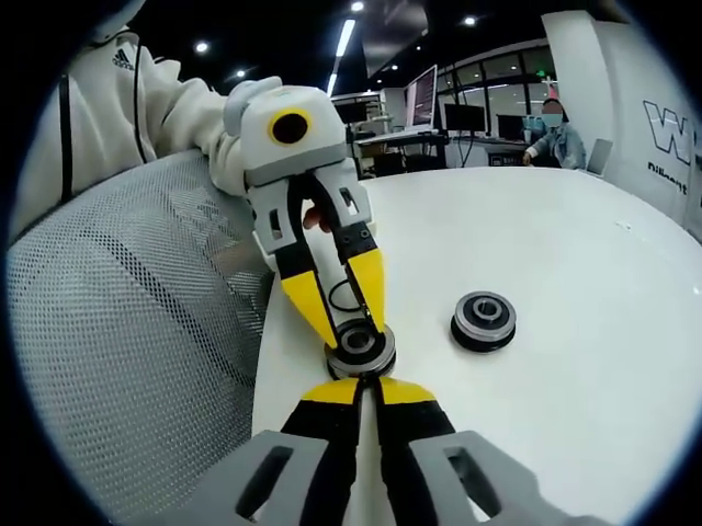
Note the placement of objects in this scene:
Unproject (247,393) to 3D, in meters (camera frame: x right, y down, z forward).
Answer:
(-0.091, 0.101, 0.152)

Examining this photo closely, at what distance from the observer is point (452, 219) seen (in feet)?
0.958

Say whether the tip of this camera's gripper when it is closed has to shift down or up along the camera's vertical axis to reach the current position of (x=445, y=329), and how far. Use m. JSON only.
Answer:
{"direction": "up", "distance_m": 0.021}

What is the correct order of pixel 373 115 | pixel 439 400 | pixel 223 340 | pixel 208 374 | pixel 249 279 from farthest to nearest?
pixel 373 115, pixel 249 279, pixel 223 340, pixel 208 374, pixel 439 400

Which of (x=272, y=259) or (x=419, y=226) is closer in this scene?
(x=272, y=259)

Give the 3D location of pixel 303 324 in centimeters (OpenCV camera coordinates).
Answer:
(-4.5, 4.4, 17.5)

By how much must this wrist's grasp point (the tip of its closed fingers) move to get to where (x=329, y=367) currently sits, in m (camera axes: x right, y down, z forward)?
(-0.022, -0.003, 0.004)

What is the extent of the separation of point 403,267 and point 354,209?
0.278 feet

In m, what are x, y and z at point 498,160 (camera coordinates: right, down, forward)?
(1.265, -0.996, 1.686)

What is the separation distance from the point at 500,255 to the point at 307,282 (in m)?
0.191

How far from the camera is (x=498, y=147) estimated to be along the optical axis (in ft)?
5.248

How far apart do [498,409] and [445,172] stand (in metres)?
0.586

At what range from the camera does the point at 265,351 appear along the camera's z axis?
0.155m

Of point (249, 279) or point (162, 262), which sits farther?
point (249, 279)

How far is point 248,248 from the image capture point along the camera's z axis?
0.261 m

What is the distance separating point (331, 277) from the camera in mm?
224

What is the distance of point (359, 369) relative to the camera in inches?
4.56

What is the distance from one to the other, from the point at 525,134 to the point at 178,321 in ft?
9.739

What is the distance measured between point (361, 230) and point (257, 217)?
74 mm

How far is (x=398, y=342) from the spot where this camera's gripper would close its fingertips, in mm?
33

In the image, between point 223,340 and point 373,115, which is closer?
point 223,340

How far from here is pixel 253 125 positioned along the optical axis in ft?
0.375

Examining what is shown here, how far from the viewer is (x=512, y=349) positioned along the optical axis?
0.121 meters

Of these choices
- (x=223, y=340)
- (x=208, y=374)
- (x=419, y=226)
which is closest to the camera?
(x=208, y=374)

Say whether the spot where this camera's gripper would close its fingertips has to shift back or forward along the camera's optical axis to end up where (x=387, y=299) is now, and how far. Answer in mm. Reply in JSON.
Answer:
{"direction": "forward", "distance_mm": 58}

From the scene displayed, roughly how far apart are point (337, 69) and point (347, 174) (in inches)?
188.35

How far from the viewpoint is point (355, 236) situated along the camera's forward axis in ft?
0.464
